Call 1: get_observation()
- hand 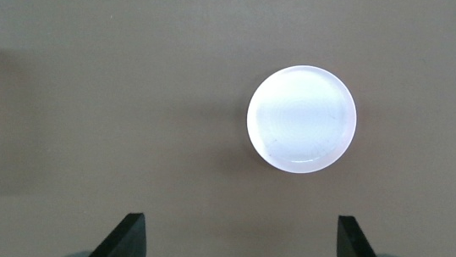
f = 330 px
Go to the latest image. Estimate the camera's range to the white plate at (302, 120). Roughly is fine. 56 cm
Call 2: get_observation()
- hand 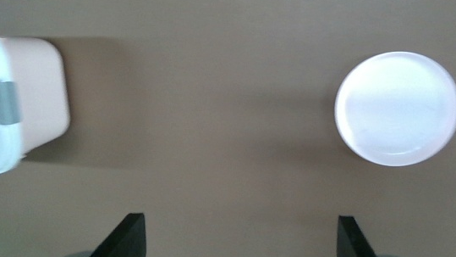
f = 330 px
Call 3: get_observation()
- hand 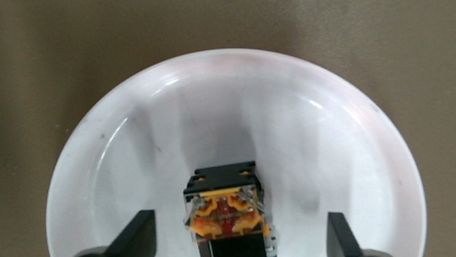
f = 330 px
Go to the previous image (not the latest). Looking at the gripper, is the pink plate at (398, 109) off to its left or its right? right
